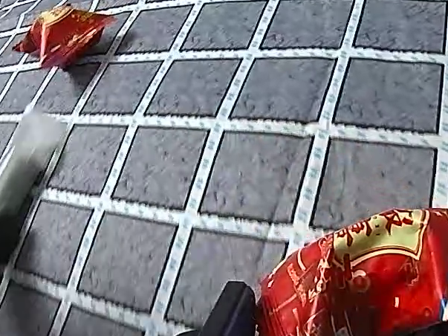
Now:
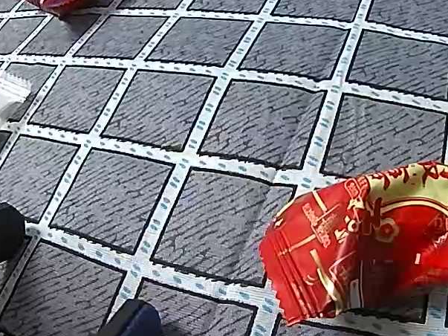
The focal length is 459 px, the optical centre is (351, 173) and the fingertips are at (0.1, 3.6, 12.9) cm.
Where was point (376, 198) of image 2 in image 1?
[343, 254]
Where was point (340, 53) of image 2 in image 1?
[327, 89]
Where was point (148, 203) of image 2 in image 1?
[158, 265]
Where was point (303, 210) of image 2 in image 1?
[288, 270]
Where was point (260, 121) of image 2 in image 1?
[252, 175]
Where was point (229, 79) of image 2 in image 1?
[222, 130]
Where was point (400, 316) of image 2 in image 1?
out of view
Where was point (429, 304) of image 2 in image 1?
out of view
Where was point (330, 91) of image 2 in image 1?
[318, 136]
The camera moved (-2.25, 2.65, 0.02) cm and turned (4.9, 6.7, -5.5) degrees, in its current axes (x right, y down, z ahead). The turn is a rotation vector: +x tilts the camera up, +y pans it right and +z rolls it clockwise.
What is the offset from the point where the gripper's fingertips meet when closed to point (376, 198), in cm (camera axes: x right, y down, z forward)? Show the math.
Match in image 1: (343, 254)
Lens distortion: small
Corrected for the turn = (343, 254) rotated by (-4.9, -6.7, 5.5) degrees = (278, 292)
Parallax in x = 278 - 376 = -98 px
Pixels from centre = 278 - 351 = -73 px
Depth = (focal length * move right - pixels from centre * move ahead) / parallax = (459 * (-2.25) - (-73) * 0.02) / (-98) = (-1032.75 - (-1.46)) / (-98) = -1031.29 / (-98) = 10.5 cm
Right of the camera = (x - centre x) * depth / focal length = (376 - 351) * 10.5 / 459 = 0.6 cm
Down from the camera = (y - centre y) * depth / focal length = (198 - 173) * 10.5 / 459 = 0.6 cm
From the fingertips = (right, down, depth) - fingertips = (0.6, 0.6, 10.5) - (0.1, 3.6, 12.9) = (0.5, -3.0, -2.4) cm
If I closed now, would that point be between the fingertips? no
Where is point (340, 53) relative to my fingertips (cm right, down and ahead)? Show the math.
Match in image 1: (327, 89)
Lens distortion: small
Corrected for the turn = (327, 89) rotated by (-4.9, -6.7, 5.5) degrees = (280, 124)
Parallax in y = 124 - 53 = 71 px
Pixels from centre = 124 - 173 = -49 px
Depth = (focal length * move down - pixels from centre * move ahead) / parallax = (459 * 2.65 - (-49) * 0.02) / 71 = (1216.35 - (-0.98)) / 71 = 1217.33 / 71 = 17.1 cm
Right of the camera = (x - centre x) * depth / focal length = (340 - 351) * 17.1 / 459 = -0.4 cm
Down from the camera = (y - centre y) * depth / focal length = (53 - 173) * 17.1 / 459 = -4.5 cm
From the fingertips = (right, down, depth) - fingertips = (-0.4, -4.5, 17.1) - (0.1, 3.6, 12.9) = (-0.5, -8.1, 4.2) cm
If I closed now, would that point be between the fingertips? no
